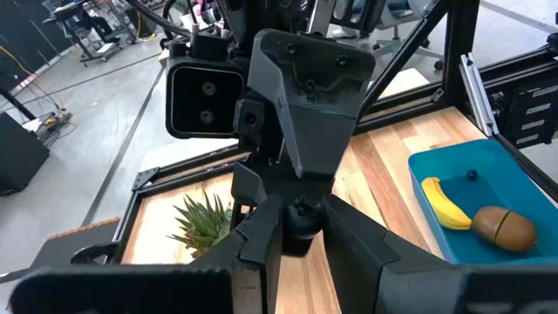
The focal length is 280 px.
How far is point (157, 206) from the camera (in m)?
0.68
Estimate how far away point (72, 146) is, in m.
3.21
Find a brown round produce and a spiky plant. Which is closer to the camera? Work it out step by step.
Brown round produce: at (504, 228), depth ~ 35.1 cm
Spiky plant: at (206, 225), depth ~ 43.7 cm
Compare the depths: 35.1 < 43.7
Closer to the camera: brown round produce
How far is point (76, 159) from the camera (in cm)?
296.5
